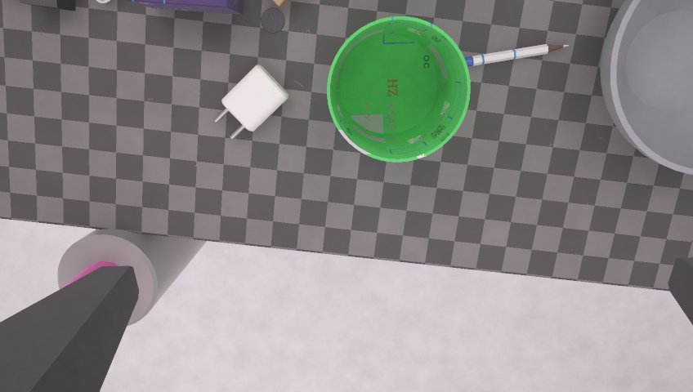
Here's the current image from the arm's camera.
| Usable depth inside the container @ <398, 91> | 3.9 inches |
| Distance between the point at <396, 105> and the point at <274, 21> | 4.8 inches |
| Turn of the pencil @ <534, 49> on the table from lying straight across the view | 9 deg |
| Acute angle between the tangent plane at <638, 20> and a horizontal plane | 41 deg |
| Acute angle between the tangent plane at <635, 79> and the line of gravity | 90 deg |
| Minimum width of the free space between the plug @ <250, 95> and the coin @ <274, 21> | 1.1 inches |
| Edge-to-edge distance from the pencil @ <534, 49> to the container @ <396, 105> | 0.8 inches |
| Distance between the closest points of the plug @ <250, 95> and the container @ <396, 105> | 1.6 inches |
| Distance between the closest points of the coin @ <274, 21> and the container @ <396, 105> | 2.2 inches |
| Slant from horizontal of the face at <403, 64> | 0 deg |
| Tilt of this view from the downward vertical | 14 deg |
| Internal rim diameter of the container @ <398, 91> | 3.5 inches |
